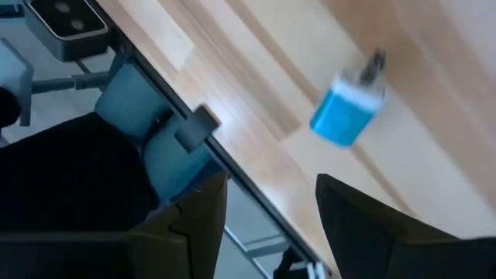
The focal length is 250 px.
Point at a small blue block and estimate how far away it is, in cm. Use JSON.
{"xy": [346, 116], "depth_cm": 13.0}
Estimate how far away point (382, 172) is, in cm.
16.6
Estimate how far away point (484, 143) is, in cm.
13.0
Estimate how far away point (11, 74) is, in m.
0.537
